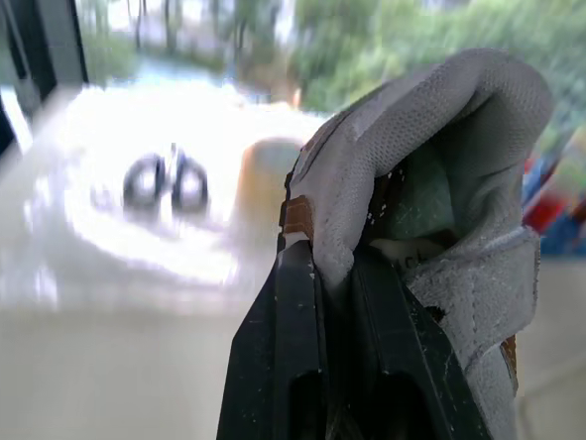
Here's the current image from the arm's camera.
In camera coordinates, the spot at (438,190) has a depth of 9.9 centimetres.
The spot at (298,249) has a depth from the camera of 8.4 centimetres.
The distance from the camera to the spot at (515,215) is 8.9 centimetres.
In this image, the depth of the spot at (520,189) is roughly 9.1 centimetres.
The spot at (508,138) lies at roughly 8.6 centimetres from the camera.
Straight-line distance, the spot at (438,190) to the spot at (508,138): 2.0 centimetres.
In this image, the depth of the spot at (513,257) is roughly 8.5 centimetres.
